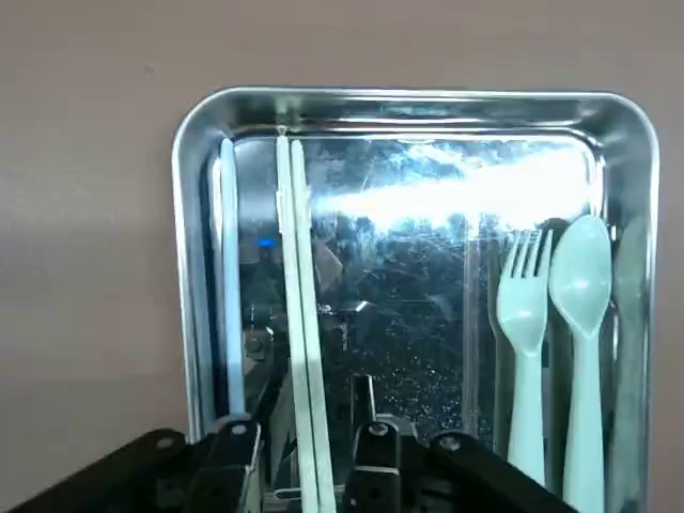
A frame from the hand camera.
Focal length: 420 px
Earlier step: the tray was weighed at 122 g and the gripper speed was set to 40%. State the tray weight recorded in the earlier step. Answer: The tray's recorded weight was 122 g.
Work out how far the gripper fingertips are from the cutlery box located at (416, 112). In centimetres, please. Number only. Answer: 12.4
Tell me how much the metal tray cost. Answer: I can't tell the tray's price from a photo.
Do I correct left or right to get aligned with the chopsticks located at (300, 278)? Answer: left
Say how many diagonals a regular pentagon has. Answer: A regular pentagon has five diagonals.
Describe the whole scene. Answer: A shiny metal tray with rounded corners rests on a brownish surface, with pale green utensils in it, including a fork and a spoon on the right and long thin sticks on the left. Bright light reflects off the tray, and black gripper parts show at the bottom of the view.
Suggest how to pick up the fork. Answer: Grip it gently by the handle.
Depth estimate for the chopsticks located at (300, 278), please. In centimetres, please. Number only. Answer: 17.5
